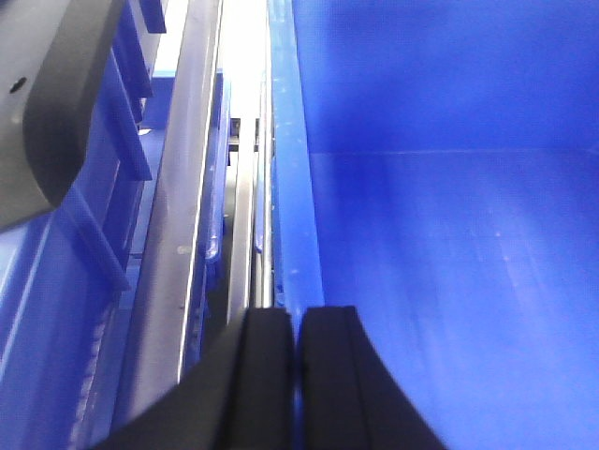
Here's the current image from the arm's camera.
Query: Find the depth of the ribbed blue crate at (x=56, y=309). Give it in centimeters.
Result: 21.4 centimeters
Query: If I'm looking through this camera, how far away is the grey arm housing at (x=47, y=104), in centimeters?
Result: 18.2 centimeters
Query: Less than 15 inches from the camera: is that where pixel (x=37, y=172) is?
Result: yes
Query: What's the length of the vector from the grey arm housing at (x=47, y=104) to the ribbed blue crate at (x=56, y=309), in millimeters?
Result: 94 millimeters
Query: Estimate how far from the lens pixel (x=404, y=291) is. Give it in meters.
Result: 0.332 meters
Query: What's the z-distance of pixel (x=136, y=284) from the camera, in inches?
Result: 12.1 inches
